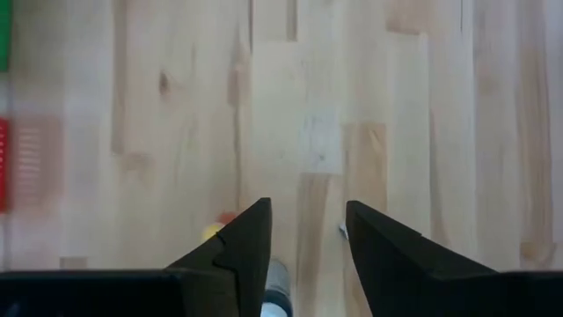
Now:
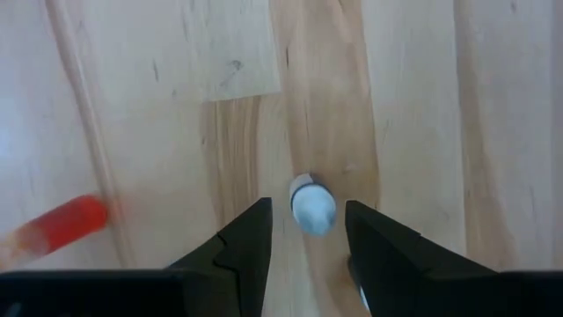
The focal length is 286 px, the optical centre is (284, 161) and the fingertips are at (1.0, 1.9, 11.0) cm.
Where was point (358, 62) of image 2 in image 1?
[382, 165]
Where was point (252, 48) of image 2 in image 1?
[330, 151]
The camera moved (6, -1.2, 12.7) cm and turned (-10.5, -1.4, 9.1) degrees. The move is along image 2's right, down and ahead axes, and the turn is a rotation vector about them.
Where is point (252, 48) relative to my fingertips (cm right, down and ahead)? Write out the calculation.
Same point in image 1: (330, 151)
Lens distortion: small
Corrected for the turn = (330, 151) rotated by (10.5, 1.4, -9.1) degrees = (332, 90)
Disparity in x = 332 - 252 = 80 px
Pixels from centre = 332 - 284 = 48 px
Depth = (focal length * move right - pixels from centre * move ahead) / disparity = (286 * 6 - 48 * 12.7) / 80 = (1716 - 609.6) / 80 = 1106.4 / 80 = 13.8 cm
Right of the camera = (x - centre x) * depth / focal length = (252 - 284) * 13.8 / 286 = -1.5 cm
Down from the camera = (y - centre y) * depth / focal length = (48 - 161) * 13.8 / 286 = -5.5 cm
Offset = (right, down, depth) - fingertips = (-1.5, -5.5, 13.8) - (1.0, 1.9, 11.0) = (-2.5, -7.4, 2.8) cm
Is that point where the fingertips would close? no
